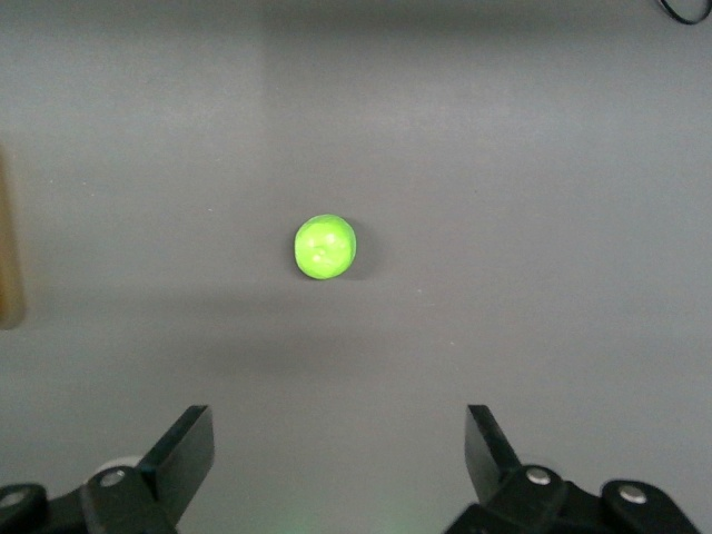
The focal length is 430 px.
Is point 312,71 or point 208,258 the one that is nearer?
point 312,71

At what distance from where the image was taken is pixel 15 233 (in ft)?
1.856

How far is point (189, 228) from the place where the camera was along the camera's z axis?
55.9 centimetres

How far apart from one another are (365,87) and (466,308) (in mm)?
310

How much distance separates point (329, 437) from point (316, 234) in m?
0.314

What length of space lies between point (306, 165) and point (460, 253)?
0.226 meters

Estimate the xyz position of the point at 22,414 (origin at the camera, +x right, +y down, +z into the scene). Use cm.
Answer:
(-49.2, 21.3, 62.4)

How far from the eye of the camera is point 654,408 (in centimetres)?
60.4

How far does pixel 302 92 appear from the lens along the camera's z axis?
0.520 meters

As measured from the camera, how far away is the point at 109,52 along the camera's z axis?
51.4 cm

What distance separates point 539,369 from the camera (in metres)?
0.594

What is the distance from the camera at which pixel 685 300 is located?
568 mm

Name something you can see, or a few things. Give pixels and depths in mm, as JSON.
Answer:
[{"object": "tray", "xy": [6, 261], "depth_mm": 574}, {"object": "apple", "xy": [325, 246], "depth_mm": 491}]

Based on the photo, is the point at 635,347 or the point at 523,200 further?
the point at 635,347

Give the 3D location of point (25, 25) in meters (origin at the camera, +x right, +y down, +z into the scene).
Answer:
(-0.397, -0.290, 0.509)

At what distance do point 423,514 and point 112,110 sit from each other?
0.709m

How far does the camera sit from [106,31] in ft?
1.668

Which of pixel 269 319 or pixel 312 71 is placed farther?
pixel 269 319
